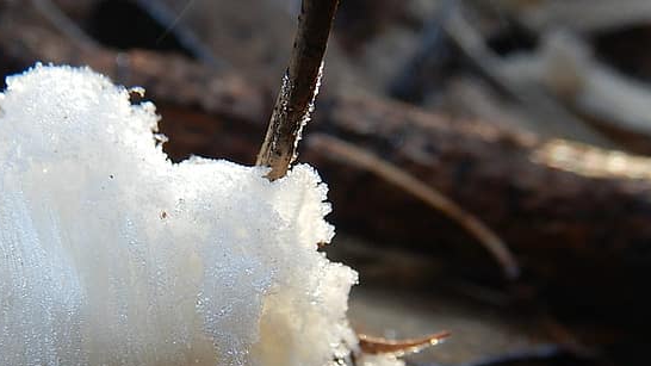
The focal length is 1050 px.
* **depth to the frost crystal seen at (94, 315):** 7.6 cm.
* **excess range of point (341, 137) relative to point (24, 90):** 4.9 cm.
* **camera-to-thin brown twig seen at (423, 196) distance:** 12.5 cm.
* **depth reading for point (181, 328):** 7.7 cm.
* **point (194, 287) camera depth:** 7.7 cm.
